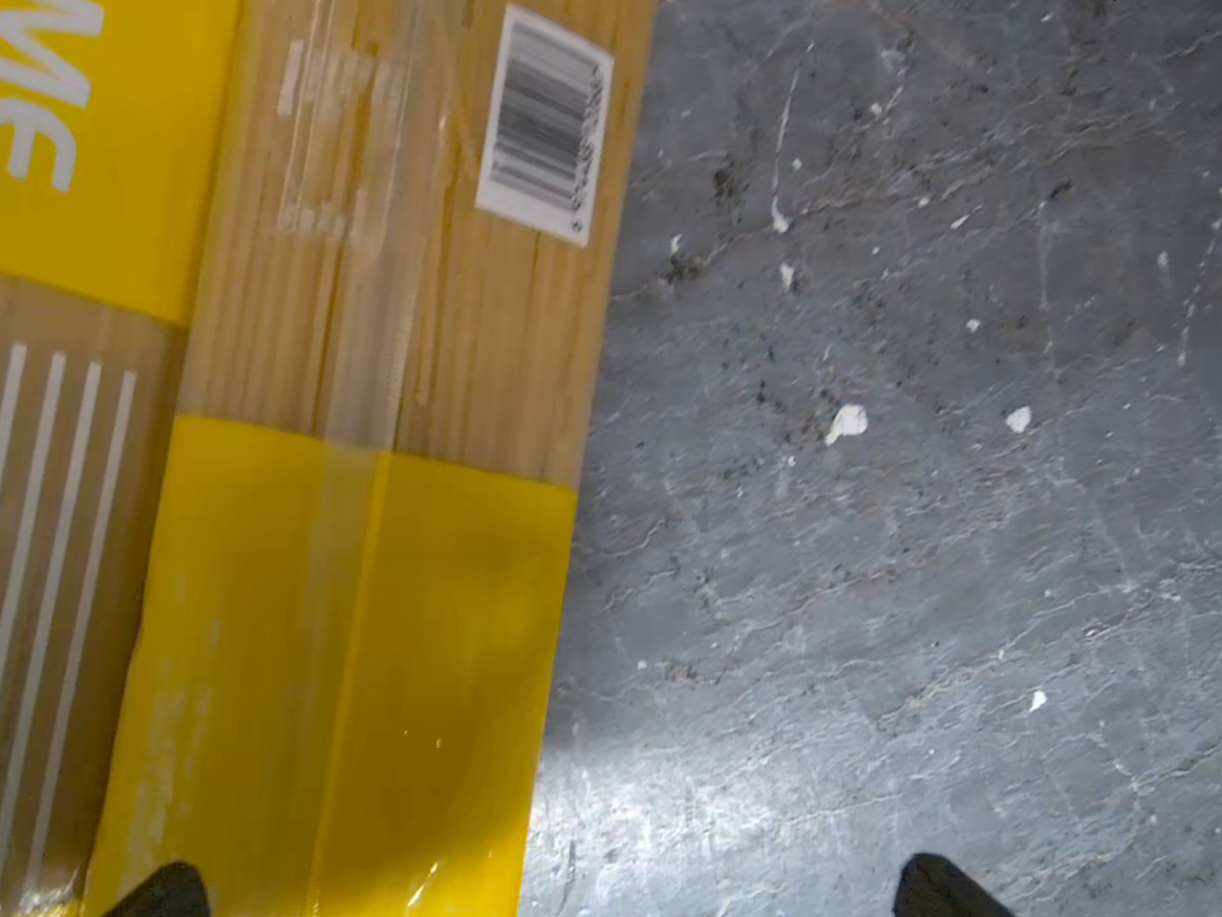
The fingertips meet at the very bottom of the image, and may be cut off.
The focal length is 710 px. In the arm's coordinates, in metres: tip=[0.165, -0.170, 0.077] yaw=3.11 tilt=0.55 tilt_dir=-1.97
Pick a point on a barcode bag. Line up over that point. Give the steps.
Barcode bag: at (374, 676)
Going straight down, the gripper lands at: (504, 796)
Offset right in the image: about -0.025 m
Offset up in the image: about 0.024 m
Image right, in the arm's axes = (cos(yaw), sin(yaw)) = (cos(3.11), sin(3.11)) = (-1.000, 0.032)
Image up, in the arm's axes = (-sin(yaw), cos(yaw)) = (-0.032, -1.000)
Move = offset right * image right + offset up * image up = -0.025 * (-1.000, 0.032) + 0.024 * (-0.032, -1.000) = (0.024, -0.025) m
New position = tip + move = (0.165, -0.170) + (0.024, -0.025) = (0.189, -0.195) m
Distance to move = sqrt(0.024^2 + (-0.025)^2) = 0.035 m
Lined up to begin with (within 0.02 m)? 0.035 >= 0.02, so no
